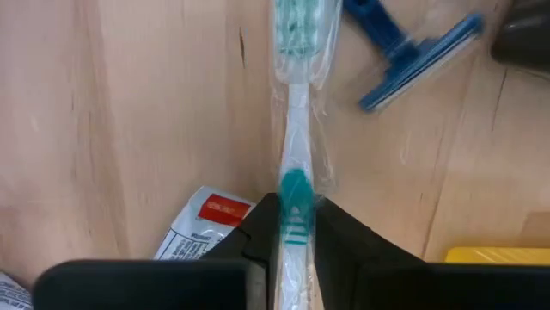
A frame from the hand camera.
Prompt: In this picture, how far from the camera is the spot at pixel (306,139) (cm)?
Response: 10.3 cm

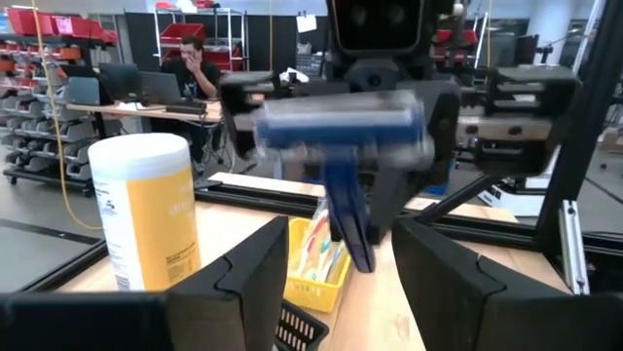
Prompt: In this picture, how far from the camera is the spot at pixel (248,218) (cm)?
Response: 65.2 cm

